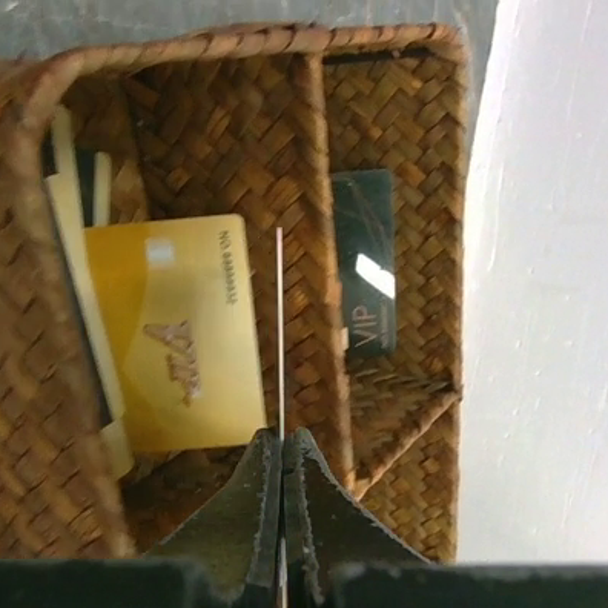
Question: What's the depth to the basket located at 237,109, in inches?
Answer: Roughly 7.7 inches.

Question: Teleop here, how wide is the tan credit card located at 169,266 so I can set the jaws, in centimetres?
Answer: Somewhere near 5.0 centimetres.

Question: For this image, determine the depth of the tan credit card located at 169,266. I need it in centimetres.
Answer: Approximately 21.6 centimetres.

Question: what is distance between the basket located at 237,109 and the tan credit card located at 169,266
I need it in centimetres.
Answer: It's about 5.3 centimetres.

